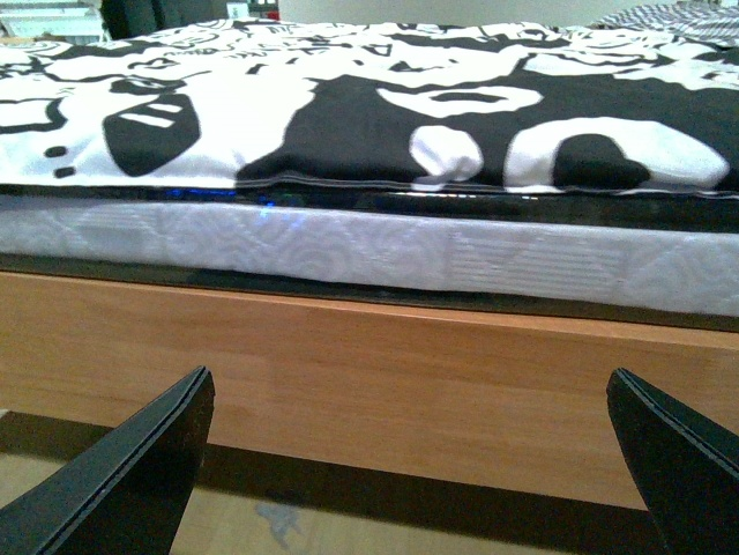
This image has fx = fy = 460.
point (152, 172) camera distance - 29.9 cm
camera range to the mattress seen at (370, 248) - 29.8 cm
